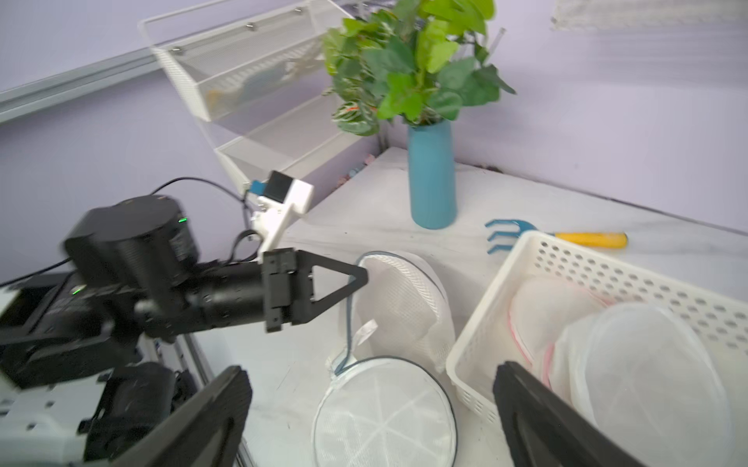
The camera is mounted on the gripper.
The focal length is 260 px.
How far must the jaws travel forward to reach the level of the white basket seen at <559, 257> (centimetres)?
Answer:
27.7 cm
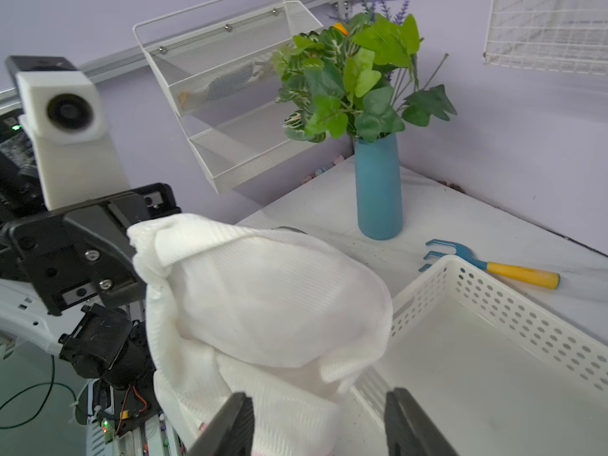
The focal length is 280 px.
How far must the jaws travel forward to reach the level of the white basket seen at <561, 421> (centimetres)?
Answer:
15.8 cm
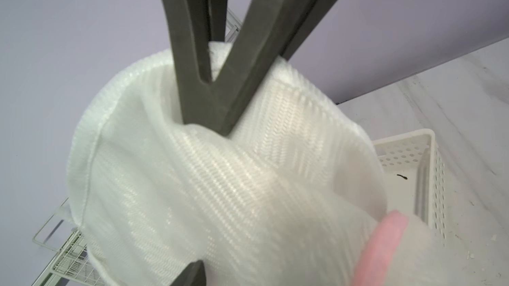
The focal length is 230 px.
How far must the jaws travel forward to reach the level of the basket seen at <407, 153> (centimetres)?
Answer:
31.5 cm
